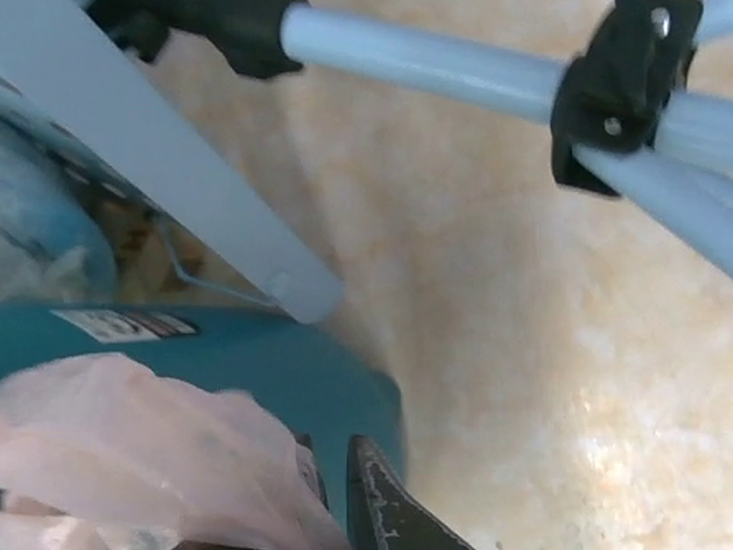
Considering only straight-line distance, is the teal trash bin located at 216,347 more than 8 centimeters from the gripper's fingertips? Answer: Yes.
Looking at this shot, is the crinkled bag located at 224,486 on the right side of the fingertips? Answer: No.
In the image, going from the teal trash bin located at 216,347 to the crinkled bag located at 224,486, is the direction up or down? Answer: Down.
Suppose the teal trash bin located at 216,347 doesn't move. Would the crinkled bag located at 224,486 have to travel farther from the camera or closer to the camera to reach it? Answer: Farther.
